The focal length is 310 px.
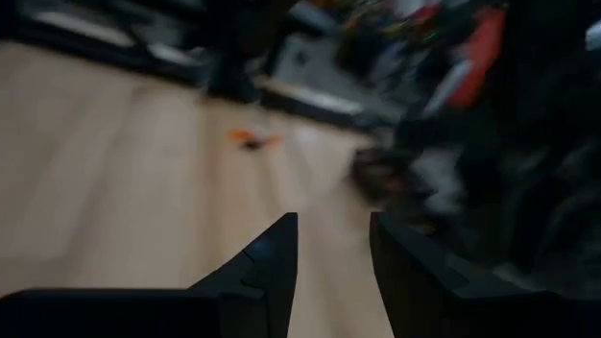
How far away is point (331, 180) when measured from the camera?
1.814 feet

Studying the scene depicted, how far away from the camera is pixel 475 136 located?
0.665 ft

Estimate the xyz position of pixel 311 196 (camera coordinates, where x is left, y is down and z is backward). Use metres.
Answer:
(-0.018, 0.043, -0.492)

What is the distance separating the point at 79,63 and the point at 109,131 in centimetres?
19.7

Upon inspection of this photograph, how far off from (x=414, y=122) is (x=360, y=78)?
4.552 meters

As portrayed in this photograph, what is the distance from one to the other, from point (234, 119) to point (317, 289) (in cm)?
35.7

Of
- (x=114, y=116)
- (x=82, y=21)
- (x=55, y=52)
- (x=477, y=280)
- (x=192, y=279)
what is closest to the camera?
(x=477, y=280)

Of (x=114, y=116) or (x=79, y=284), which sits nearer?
(x=79, y=284)

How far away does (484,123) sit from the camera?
0.670 ft

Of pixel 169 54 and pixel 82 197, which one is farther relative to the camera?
pixel 169 54

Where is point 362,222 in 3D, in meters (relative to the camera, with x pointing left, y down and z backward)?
(-0.098, 0.084, -0.489)

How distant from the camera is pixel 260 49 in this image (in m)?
0.607

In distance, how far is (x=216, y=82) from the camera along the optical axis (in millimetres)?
623

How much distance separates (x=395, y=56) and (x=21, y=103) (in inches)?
175.03

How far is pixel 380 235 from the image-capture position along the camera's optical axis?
92 mm

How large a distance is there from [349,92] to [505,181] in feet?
12.480

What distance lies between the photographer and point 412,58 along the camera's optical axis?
13.775ft

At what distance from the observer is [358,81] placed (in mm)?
4509

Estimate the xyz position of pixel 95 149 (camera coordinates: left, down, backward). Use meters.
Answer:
(0.254, -0.024, -0.385)

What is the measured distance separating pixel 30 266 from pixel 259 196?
0.252 m

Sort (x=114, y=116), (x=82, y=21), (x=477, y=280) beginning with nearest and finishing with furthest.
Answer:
(x=477, y=280) → (x=114, y=116) → (x=82, y=21)

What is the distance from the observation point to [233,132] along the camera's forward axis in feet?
1.793

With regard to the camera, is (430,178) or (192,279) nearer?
(192,279)
